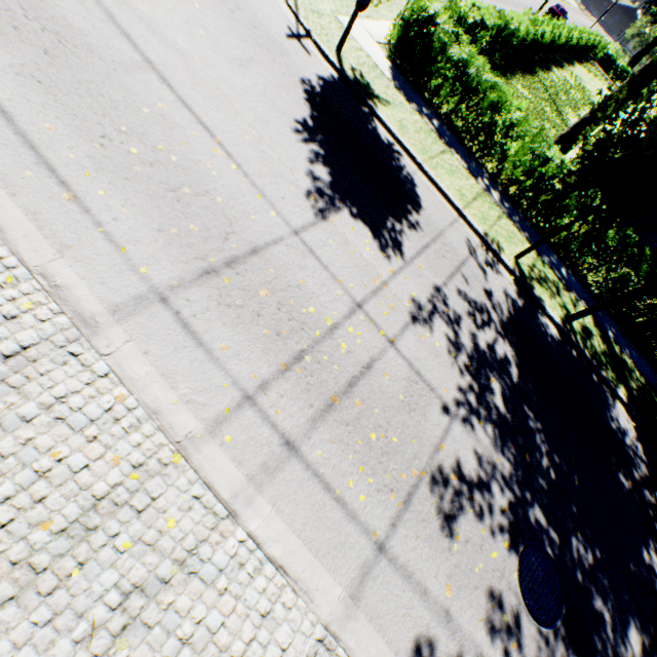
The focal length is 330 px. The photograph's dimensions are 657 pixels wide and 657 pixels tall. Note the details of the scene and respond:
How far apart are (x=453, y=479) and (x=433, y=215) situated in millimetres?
6445

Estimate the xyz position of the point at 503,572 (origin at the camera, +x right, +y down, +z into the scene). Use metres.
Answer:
(2.78, 3.88, 5.22)

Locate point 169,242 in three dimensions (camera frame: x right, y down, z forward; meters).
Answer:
(-2.32, -1.26, 4.81)

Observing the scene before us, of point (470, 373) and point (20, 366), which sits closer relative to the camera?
point (20, 366)

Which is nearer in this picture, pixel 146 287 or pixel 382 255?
pixel 146 287

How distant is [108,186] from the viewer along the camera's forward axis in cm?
472

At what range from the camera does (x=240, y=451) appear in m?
4.12

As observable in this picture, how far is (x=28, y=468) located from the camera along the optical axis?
3148 millimetres

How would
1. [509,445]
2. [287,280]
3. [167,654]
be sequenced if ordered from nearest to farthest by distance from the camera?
1. [167,654]
2. [287,280]
3. [509,445]

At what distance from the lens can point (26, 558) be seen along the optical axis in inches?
114

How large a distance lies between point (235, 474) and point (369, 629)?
2486 mm

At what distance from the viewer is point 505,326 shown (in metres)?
8.15

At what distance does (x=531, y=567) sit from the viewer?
5.52m

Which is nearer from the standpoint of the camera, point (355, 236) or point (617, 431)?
point (355, 236)

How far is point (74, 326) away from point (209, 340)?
4.93ft

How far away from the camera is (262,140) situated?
668 centimetres

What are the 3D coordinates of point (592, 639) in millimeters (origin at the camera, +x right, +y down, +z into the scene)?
(4441, 5218, 5520)

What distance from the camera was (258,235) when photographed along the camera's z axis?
18.5 ft

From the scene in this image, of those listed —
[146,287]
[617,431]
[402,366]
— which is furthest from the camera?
[617,431]

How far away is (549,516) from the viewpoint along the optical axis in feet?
20.4

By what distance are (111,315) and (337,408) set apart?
3270 mm

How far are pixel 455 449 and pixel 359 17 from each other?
46.8 ft

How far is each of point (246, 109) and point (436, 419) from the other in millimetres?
7247
